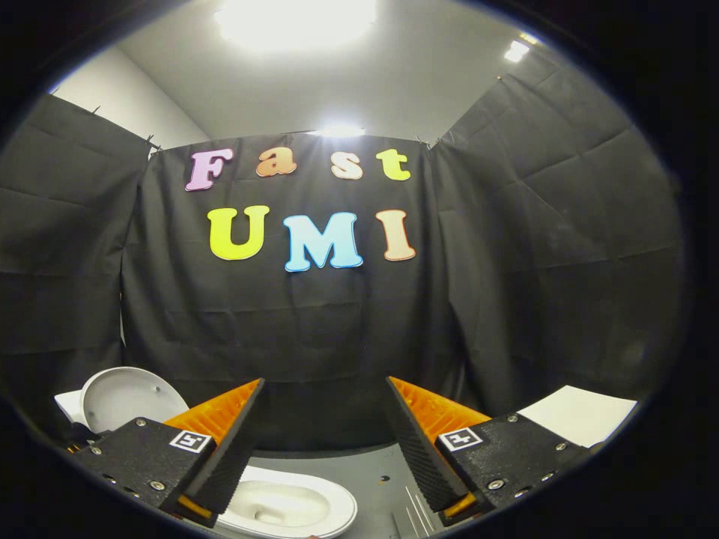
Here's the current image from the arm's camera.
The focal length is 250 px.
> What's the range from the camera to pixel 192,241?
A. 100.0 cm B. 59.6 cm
A
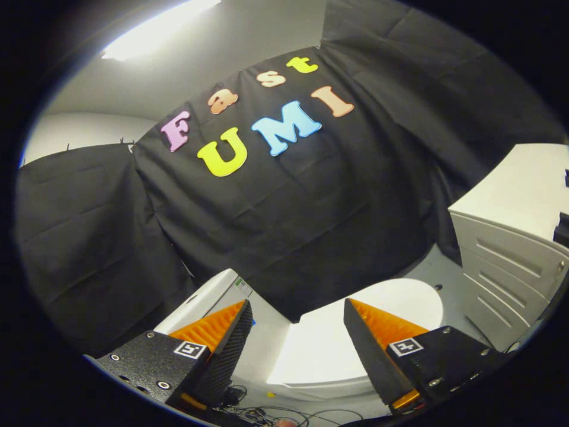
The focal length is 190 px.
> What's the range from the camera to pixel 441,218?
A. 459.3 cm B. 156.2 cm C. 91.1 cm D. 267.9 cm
C
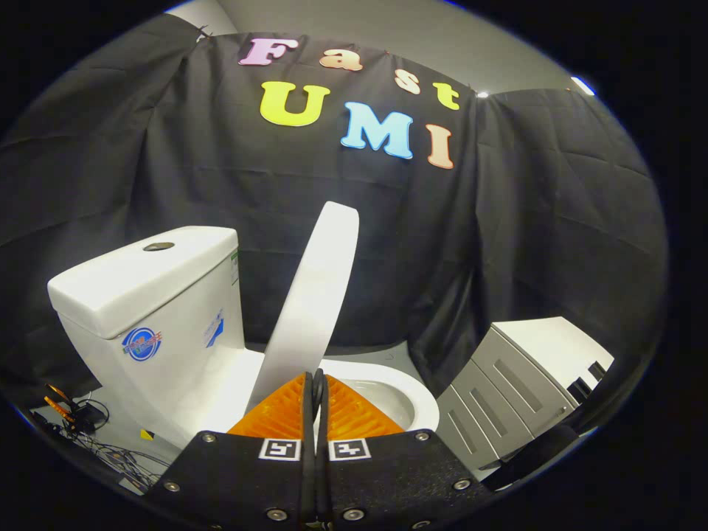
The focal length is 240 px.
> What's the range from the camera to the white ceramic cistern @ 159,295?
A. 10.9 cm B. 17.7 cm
B
